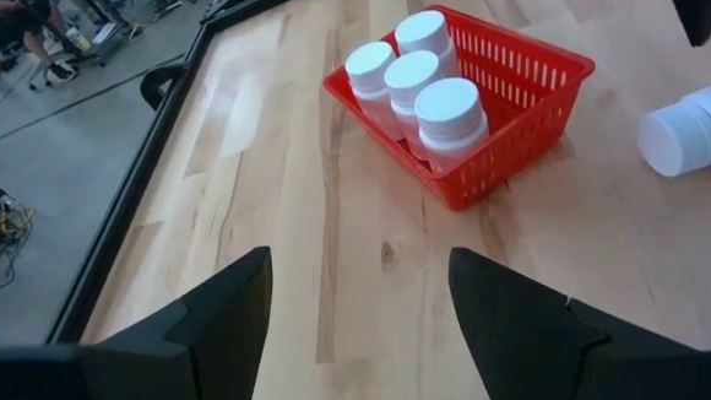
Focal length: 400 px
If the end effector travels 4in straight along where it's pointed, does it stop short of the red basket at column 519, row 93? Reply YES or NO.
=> YES.
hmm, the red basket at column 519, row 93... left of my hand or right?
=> The red basket at column 519, row 93? right.
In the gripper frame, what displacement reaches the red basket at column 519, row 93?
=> Go 4.9in to the right, 1.1in up and 7.3in forward.
